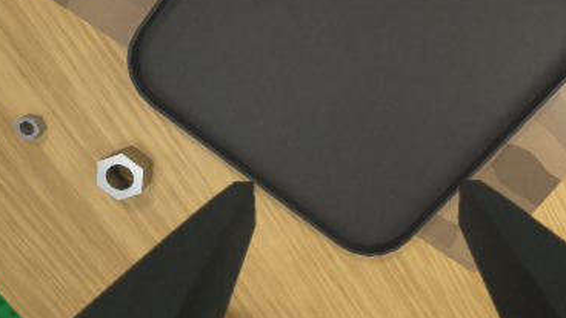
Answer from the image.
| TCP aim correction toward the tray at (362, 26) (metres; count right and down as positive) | (+0.010, -0.037) |
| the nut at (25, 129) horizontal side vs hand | left |
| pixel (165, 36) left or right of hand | left |
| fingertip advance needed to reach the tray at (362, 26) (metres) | 0.241 |
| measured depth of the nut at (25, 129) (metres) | 0.384 |
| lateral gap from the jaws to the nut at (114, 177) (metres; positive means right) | -0.209 |
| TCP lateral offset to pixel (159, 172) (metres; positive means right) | -0.173 |
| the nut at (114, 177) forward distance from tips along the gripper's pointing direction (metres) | 0.239 |
